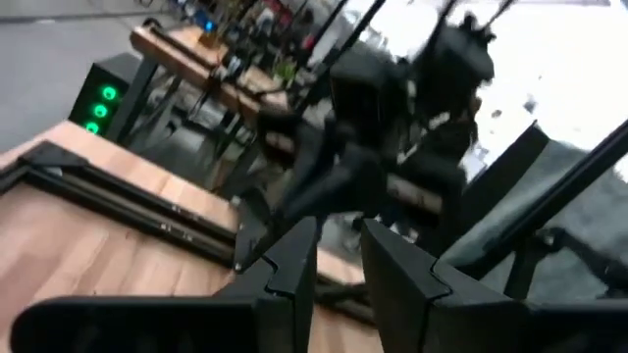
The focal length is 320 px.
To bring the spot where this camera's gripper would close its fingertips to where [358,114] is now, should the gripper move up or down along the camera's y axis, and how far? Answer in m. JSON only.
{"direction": "up", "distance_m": 0.072}

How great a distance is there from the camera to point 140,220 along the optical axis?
1.525ft

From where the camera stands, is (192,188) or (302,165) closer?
(302,165)

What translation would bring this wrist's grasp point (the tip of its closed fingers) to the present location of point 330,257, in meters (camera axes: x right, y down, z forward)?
(0.023, 0.167, 0.648)

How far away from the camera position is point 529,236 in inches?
23.00

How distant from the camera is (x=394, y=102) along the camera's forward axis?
246mm

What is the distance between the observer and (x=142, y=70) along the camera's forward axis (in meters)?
1.286

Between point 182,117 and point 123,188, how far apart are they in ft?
6.504

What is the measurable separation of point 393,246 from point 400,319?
1.7cm

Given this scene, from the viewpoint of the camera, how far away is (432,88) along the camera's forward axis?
10.68 inches

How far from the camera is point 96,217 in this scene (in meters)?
0.437

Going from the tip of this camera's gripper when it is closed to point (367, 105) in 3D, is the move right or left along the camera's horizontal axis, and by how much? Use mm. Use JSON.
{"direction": "right", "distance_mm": 30}

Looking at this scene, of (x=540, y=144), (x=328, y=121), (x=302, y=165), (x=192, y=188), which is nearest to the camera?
(x=302, y=165)

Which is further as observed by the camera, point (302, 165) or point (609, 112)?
point (609, 112)

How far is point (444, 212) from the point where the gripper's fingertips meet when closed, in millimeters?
149

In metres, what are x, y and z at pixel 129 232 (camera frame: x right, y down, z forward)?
(-0.268, 0.077, 0.451)

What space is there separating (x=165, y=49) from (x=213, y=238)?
1.030m

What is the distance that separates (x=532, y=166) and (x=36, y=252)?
274.6 cm

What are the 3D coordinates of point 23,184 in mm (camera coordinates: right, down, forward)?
(-375, 7, 402)

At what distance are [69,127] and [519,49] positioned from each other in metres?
3.746

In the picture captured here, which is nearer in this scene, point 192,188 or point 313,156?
point 313,156

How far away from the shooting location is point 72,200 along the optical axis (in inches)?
16.88

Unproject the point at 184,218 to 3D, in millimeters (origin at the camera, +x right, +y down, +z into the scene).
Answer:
(-216, 64, 522)

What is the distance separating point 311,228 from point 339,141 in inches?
7.07

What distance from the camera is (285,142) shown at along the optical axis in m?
0.299

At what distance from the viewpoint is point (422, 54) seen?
27.1cm

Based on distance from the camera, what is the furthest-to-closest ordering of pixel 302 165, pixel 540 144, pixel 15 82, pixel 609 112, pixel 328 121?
pixel 609 112
pixel 540 144
pixel 15 82
pixel 328 121
pixel 302 165
